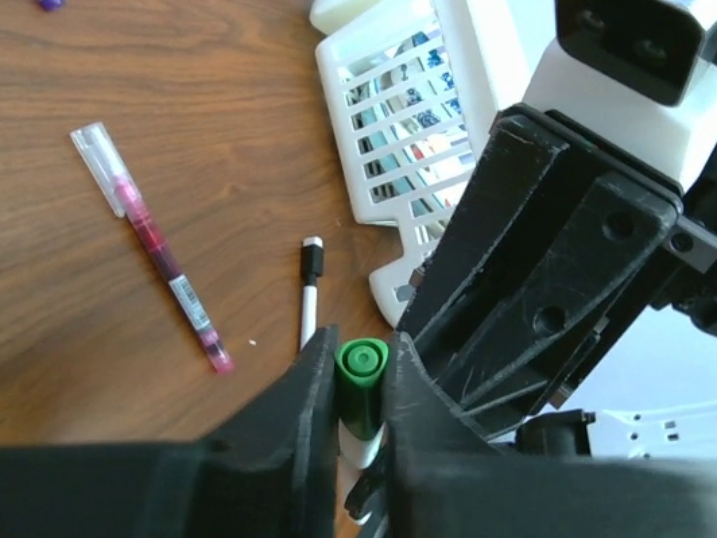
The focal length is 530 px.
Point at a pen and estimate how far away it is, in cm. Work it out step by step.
Location: (93, 143)
Edges: (85, 127), (219, 372)
Span in the image = sqrt((219 - 85)^2 + (372 - 127)^2) = 279 px
Real span ≈ 13.9 cm
Distance = focal length * real span / span in the image = 530 * 13.9 / 279 = 26.4 cm
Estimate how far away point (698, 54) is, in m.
0.12
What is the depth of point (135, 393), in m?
0.24
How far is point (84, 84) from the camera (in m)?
0.26
